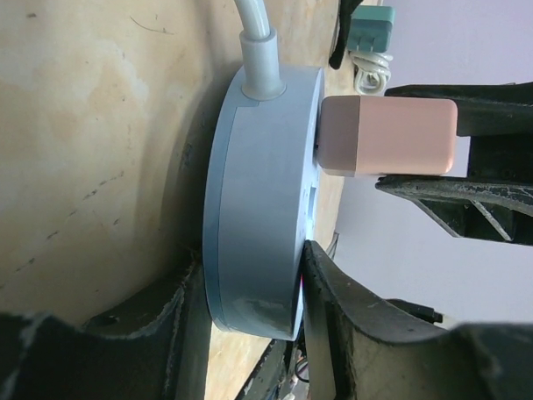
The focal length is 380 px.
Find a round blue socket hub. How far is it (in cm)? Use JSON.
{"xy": [264, 168], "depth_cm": 10.8}
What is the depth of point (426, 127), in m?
0.128
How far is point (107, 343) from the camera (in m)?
0.044
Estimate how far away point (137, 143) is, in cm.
9.7
